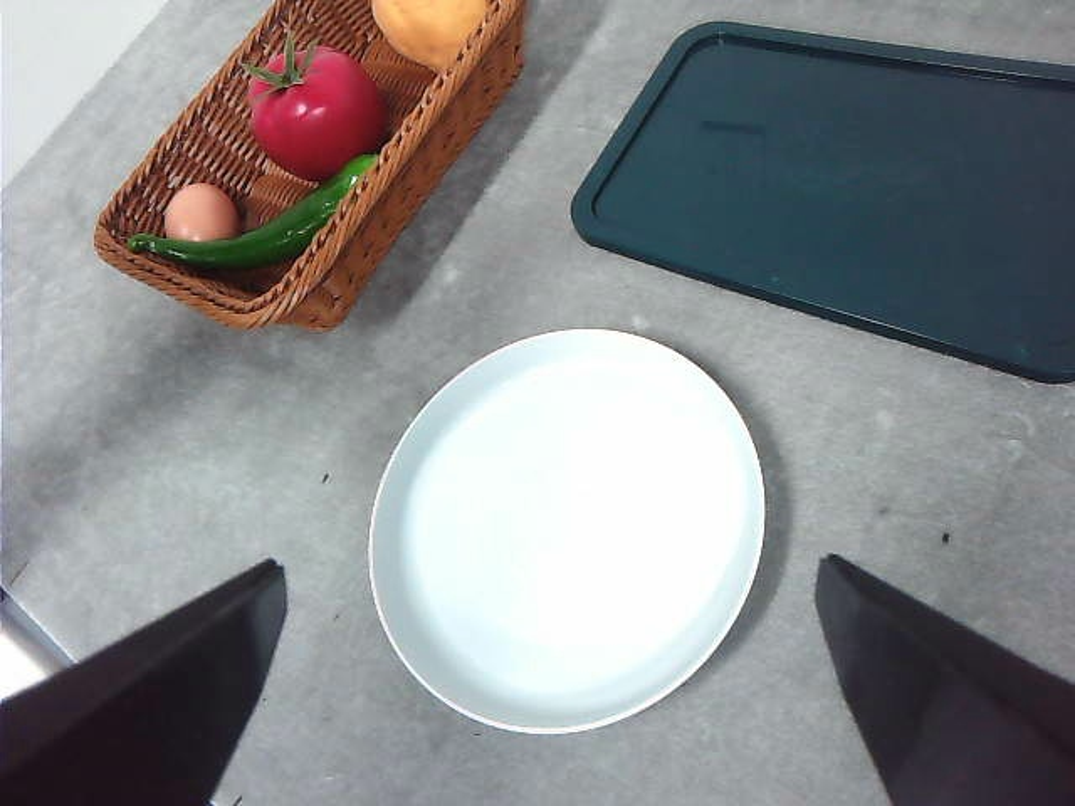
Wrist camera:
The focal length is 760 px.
The straight-line distance between the red tomato at x=316, y=109 and the brown egg at x=200, y=215 is 10 centimetres.
Out of the red tomato at x=316, y=109 and the plate at x=568, y=523, the one further from the camera is the red tomato.
The dark green tray at x=849, y=183 is at a depth of 38 centimetres.
The segment joining the wicker basket at x=429, y=116 and the green chili pepper at x=261, y=235 has a length of 13 centimetres.
